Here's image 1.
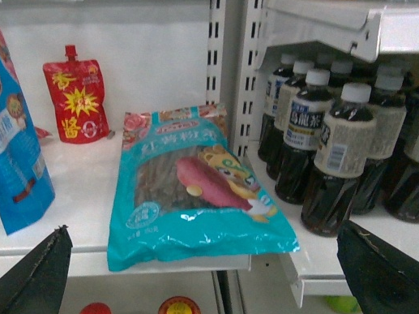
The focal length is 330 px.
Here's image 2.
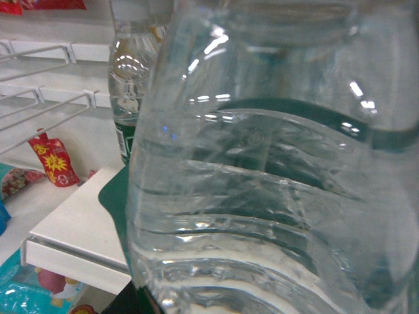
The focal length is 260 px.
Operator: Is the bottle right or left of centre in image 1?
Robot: Right.
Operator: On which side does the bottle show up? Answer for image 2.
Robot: Left.
